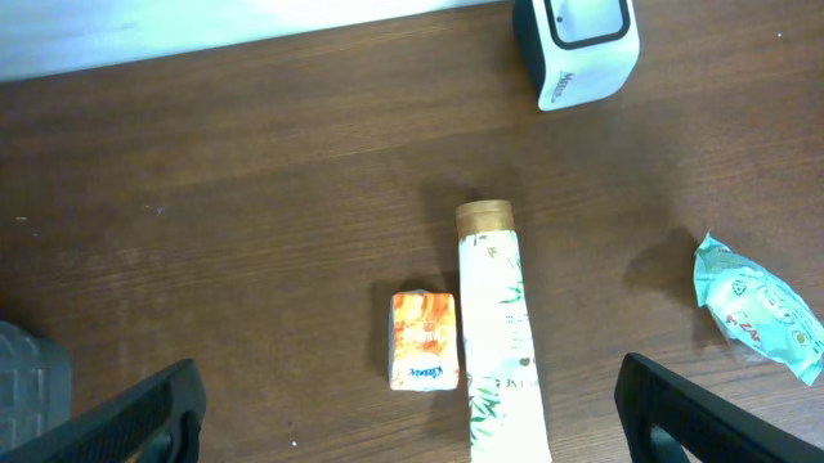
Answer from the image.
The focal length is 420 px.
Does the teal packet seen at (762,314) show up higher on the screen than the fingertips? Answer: Yes.
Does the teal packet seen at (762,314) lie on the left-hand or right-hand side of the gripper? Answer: Right, no doubt.
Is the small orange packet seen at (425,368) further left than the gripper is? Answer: No.
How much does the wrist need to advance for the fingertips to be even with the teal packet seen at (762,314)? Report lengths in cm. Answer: 18.1 centimeters.
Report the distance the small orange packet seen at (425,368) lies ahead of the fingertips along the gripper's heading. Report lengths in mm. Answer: 181 millimeters forward.
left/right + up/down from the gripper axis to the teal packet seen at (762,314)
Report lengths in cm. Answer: To line the gripper up with the teal packet seen at (762,314) in its own frame, it should move 26.2 centimeters right and 11.9 centimeters down.
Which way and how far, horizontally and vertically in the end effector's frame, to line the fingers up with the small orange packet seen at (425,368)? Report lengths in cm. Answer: Move the gripper 1.0 centimeters right and 17.2 centimeters down.
